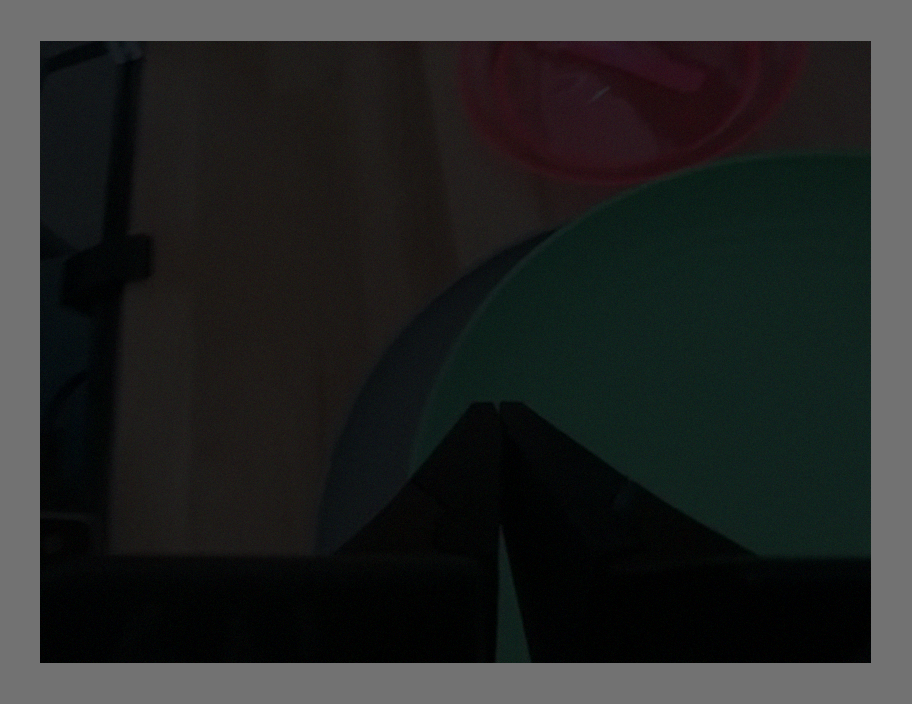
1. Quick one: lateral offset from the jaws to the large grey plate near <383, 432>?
31 mm left
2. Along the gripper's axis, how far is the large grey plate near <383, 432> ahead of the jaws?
136 mm
